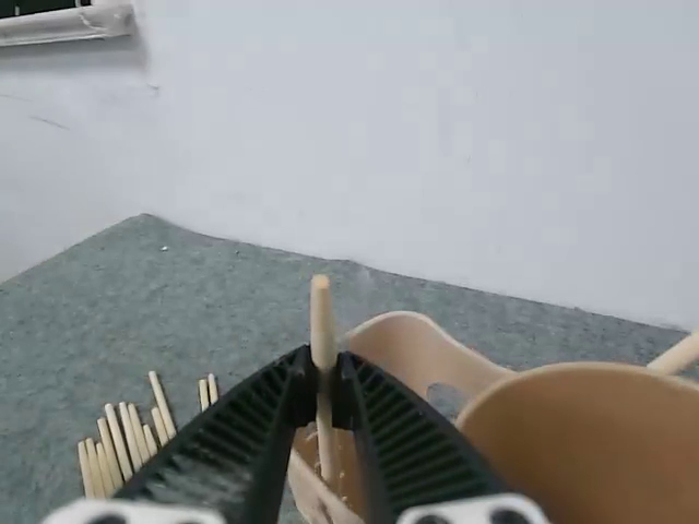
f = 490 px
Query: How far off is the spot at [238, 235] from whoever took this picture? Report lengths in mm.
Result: about 639 millimetres
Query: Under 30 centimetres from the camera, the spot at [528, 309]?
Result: nope
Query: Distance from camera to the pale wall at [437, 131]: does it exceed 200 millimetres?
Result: yep
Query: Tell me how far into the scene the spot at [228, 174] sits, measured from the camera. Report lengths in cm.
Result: about 59.4 centimetres
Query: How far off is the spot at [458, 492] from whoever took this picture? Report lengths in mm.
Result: about 81 millimetres
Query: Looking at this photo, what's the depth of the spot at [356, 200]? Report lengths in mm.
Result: about 527 millimetres
